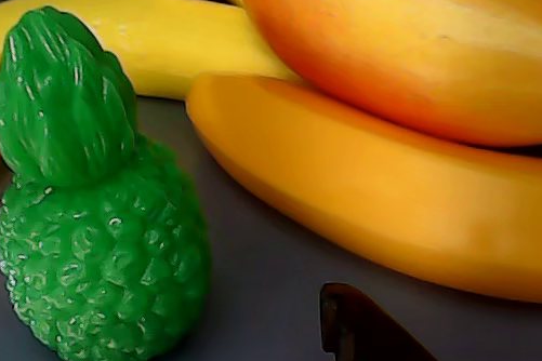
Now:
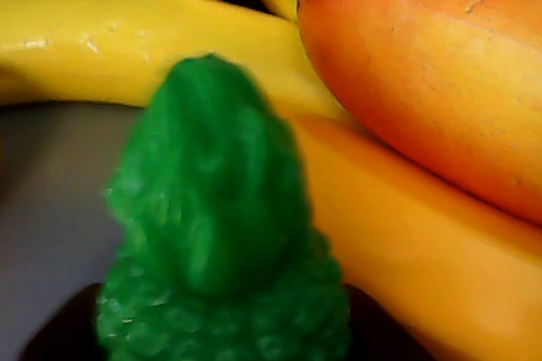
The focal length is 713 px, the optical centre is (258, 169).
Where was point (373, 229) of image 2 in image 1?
[304, 146]
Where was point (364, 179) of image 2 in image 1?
[296, 111]
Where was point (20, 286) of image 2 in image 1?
hidden
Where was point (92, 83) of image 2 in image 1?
hidden
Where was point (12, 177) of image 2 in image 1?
hidden
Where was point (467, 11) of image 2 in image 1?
out of view
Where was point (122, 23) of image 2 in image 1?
[103, 20]
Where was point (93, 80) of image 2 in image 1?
hidden
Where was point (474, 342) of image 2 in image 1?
[384, 219]
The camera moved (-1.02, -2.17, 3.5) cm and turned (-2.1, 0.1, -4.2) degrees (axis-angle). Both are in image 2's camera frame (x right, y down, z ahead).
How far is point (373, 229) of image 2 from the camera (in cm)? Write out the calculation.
Same point in image 1: (304, 146)
Lens distortion: small
Corrected for the turn = (304, 146) rotated by (2.1, -0.1, 4.2) degrees = (305, 123)
Parallax in y = 123 - 229 = -106 px
Pixels from centre = 123 - 169 = -46 px
Depth = (focal length × move down - pixels from centre × move ahead) / parallax = (713 × (-2.17) - (-46) × 3.5) / (-106) = (-1547.21 - (-161)) / (-106) = -1386.21 / (-106) = 13.1 cm
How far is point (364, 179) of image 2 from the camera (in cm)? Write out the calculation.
Same point in image 1: (296, 111)
Lens distortion: small
Corrected for the turn = (296, 111) rotated by (2.1, -0.1, 4.2) degrees = (300, 88)
Parallax in y = 88 - 179 = -91 px
Pixels from centre = 88 - 169 = -81 px
Depth = (focal length × move down - pixels from centre × move ahead) / parallax = (713 × (-2.17) - (-81) × 3.5) / (-91) = (-1547.21 - (-283.5)) / (-91) = -1263.71 / (-91) = 13.9 cm
